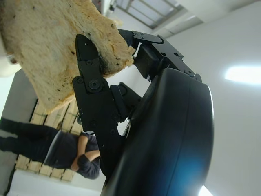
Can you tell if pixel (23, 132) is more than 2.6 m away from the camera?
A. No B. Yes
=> A. No
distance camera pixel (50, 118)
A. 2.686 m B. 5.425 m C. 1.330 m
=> A. 2.686 m
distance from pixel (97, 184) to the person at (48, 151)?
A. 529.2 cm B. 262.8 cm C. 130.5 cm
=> B. 262.8 cm
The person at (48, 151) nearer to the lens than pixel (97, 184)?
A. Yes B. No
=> A. Yes
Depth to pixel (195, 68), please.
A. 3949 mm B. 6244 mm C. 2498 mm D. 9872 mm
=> C. 2498 mm
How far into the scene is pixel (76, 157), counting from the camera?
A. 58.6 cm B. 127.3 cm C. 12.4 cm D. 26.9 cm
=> B. 127.3 cm
